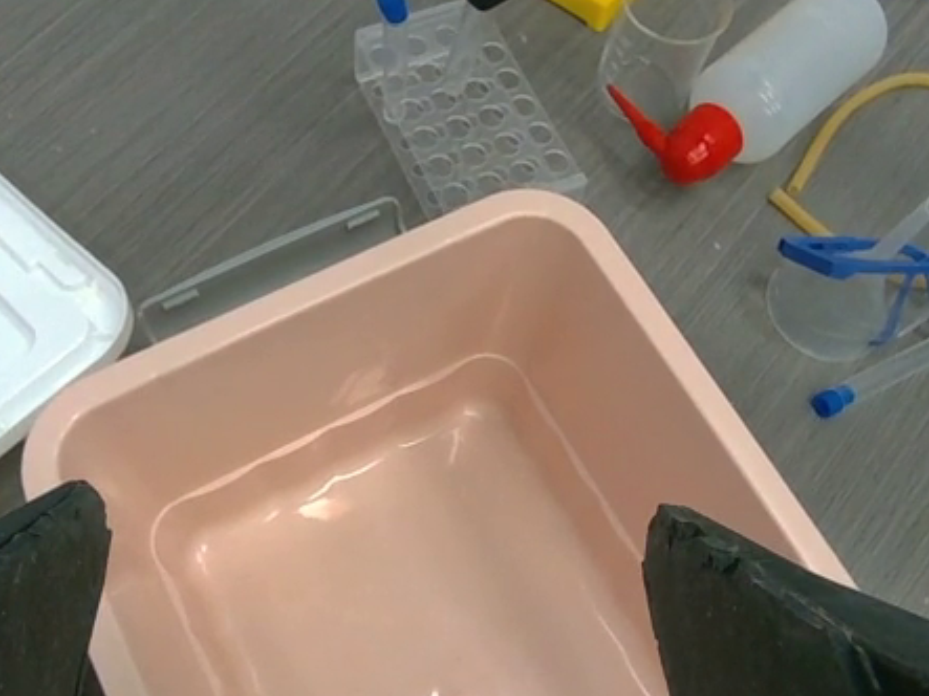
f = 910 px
**If the image were rotated 180 degrees, which side would the squeeze bottle seen at (x=783, y=74) be on, left or right?**
left

**Would turning the camera right swing it toward or away from the squeeze bottle seen at (x=783, y=74)?**
toward

